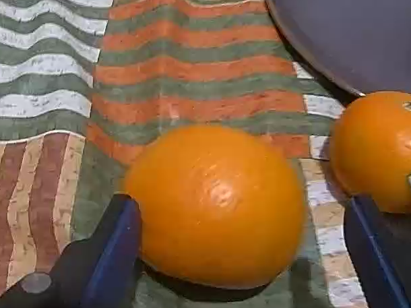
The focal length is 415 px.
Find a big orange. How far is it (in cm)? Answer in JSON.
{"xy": [220, 204], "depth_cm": 12.1}
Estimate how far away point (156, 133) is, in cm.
19.6
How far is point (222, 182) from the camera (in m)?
0.124
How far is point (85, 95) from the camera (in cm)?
19.0
